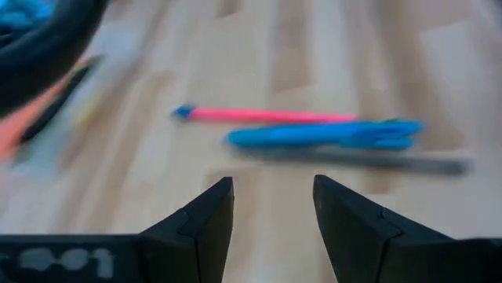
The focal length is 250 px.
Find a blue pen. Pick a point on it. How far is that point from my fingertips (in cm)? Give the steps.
Where the fingertips would meet: at (276, 188), depth ≈ 11.0 cm
Blue pen: at (356, 134), depth ≈ 17.1 cm
Forward = object depth − fingertip depth = 17.1 − 11.0 = 6.1 cm
Right of the fingertips ≈ 6.0 cm
Down from the fingertips ≈ -2.5 cm
Straight-line distance = √(forward² + right² + down²) = √(6.1² + 6.0² + (-2.5)²) = 8.9 cm
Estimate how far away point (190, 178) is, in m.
0.215
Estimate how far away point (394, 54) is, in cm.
20.6
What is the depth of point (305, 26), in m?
0.266
